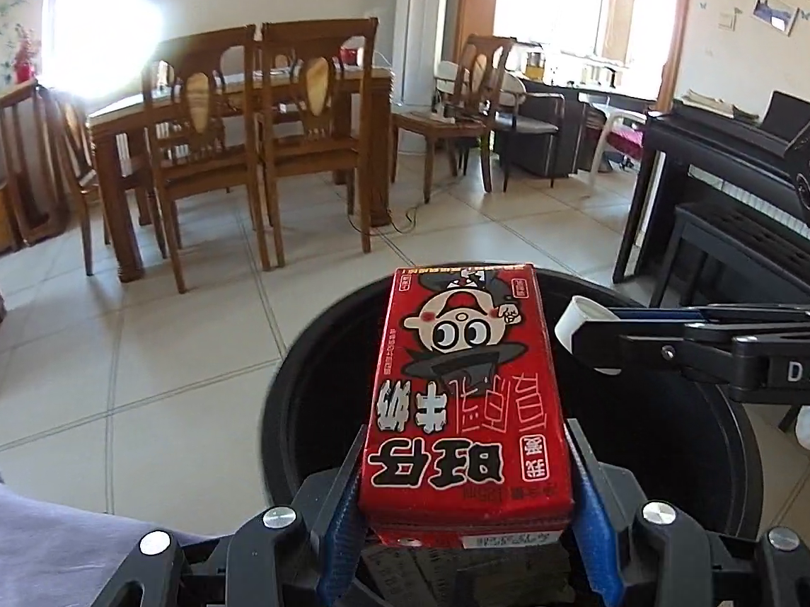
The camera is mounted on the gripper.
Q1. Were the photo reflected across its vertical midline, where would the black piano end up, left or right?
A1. left

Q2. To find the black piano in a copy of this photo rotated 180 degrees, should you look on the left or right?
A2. left

